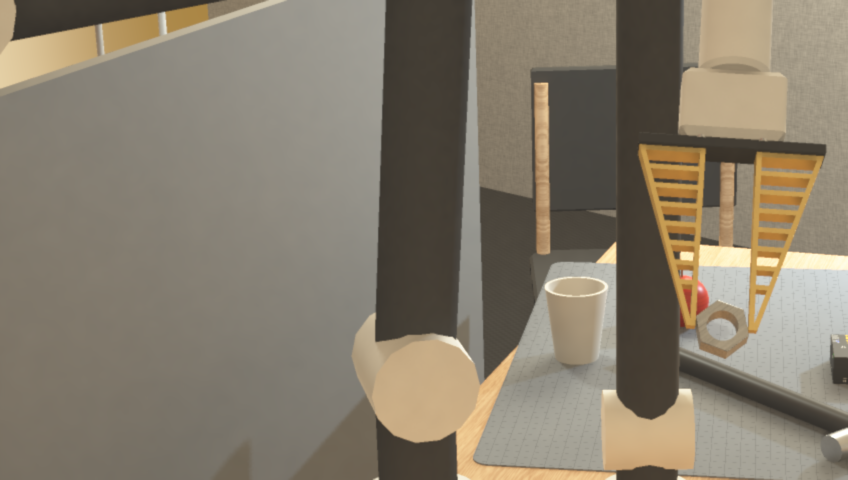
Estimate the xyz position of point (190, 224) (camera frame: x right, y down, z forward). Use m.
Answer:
(-0.227, -0.015, 1.584)

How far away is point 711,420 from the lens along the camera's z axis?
1.660 meters

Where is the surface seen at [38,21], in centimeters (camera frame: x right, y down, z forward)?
(-29.7, -16.8, 125.6)

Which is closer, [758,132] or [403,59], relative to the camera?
[758,132]

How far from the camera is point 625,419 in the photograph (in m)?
1.388

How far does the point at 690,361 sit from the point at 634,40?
1.860ft

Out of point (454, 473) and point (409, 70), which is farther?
point (454, 473)

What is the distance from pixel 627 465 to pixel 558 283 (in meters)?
0.471

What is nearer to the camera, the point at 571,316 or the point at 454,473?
the point at 454,473

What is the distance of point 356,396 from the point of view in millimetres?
1997

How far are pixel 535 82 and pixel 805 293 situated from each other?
4.458 ft

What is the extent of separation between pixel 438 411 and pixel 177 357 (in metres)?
0.332

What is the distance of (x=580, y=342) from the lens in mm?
1811

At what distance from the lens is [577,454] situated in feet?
5.223

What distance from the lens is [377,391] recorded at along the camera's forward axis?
134.9 centimetres

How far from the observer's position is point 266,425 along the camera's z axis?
5.814 ft

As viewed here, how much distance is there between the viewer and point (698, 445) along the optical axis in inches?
63.09
